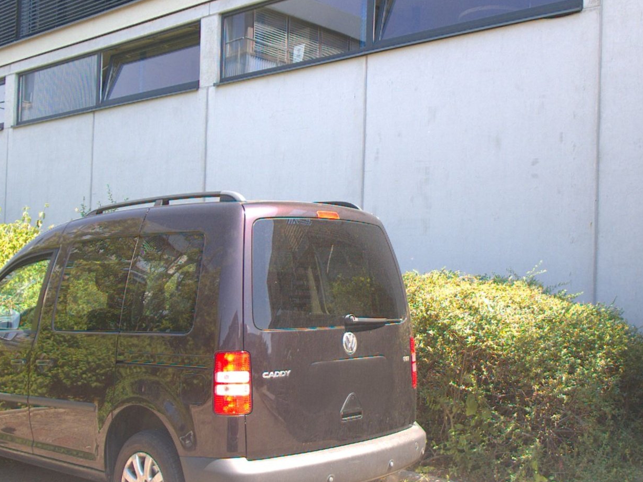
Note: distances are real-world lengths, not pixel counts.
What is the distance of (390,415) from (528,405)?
4.61ft

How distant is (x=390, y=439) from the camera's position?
187 inches

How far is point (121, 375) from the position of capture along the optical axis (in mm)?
4686

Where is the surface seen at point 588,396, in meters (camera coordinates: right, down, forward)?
(1.69, 0.94, 5.35)

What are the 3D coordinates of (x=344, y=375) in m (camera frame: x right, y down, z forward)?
(0.13, 0.69, 4.54)

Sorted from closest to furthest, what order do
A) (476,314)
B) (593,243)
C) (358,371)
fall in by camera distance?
1. (358,371)
2. (476,314)
3. (593,243)

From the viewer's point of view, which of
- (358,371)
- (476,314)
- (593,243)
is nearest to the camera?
(358,371)

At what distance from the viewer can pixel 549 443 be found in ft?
17.5

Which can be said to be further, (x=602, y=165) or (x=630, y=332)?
(x=602, y=165)

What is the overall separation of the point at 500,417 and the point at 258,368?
2138 millimetres

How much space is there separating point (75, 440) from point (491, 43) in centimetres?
582

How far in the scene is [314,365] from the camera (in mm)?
4384

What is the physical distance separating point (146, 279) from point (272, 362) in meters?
1.07

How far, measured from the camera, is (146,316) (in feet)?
15.8

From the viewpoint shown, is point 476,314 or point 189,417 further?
point 476,314

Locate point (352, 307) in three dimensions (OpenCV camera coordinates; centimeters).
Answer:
(17, 34, 459)

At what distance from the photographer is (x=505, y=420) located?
5667 mm

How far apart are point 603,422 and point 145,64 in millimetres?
10353

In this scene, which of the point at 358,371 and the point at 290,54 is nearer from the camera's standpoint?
the point at 358,371

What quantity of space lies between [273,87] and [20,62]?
687 cm

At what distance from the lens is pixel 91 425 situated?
192 inches

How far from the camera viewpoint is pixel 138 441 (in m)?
4.75

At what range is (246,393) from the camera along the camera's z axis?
167 inches
